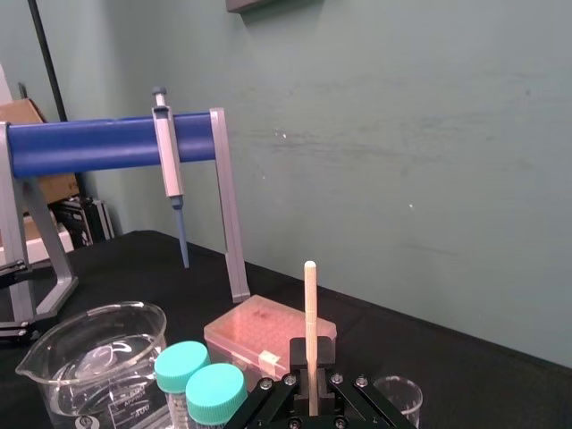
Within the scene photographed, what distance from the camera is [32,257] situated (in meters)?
1.484

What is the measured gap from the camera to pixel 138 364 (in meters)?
0.233

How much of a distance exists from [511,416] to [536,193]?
388 mm

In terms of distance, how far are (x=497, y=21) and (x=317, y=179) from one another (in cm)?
44.3

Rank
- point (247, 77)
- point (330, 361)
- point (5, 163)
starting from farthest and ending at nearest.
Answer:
point (247, 77) > point (5, 163) > point (330, 361)

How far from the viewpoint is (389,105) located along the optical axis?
674 millimetres

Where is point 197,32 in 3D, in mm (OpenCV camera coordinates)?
(-247, -507, 943)

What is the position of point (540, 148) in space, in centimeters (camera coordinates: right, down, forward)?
(39.0, -11.1, 54.2)

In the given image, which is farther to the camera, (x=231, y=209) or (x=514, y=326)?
(x=514, y=326)

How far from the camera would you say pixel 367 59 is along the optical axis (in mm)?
675

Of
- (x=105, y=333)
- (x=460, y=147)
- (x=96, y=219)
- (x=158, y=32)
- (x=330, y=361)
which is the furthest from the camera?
(x=96, y=219)

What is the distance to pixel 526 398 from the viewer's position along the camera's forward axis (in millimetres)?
327

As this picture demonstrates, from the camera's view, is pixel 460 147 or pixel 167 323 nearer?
pixel 167 323

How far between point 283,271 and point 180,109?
0.594 m

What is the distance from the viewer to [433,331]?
42.7 centimetres

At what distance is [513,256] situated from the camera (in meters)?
0.612

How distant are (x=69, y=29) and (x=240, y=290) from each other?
147.7 cm

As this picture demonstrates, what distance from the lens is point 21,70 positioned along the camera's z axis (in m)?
1.875

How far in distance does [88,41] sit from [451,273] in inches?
58.28

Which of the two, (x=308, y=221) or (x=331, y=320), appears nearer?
(x=331, y=320)

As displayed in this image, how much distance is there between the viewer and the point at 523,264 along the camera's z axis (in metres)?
0.605

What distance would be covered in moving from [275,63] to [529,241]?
63.5 cm

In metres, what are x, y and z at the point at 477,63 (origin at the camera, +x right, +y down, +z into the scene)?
(0.304, -0.253, 0.563)
